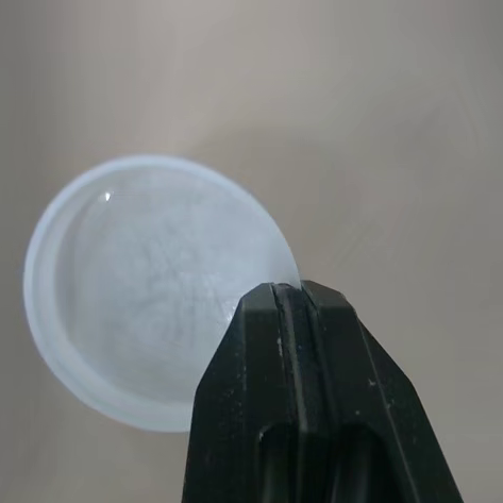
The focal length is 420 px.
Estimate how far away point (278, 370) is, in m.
0.063
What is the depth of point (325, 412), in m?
0.059
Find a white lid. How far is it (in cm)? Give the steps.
Pixel: (146, 252)
Edge pixels: (66, 384), (226, 178)
Size in the image = √((226 − 66)² + (384 − 178)²) = 261 px
Actual size ≈ 6.6 cm
Distance = focal length × actual size ÷ size in the image = 420 × 6.6 ÷ 261 = 10.6 cm
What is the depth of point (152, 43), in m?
0.116
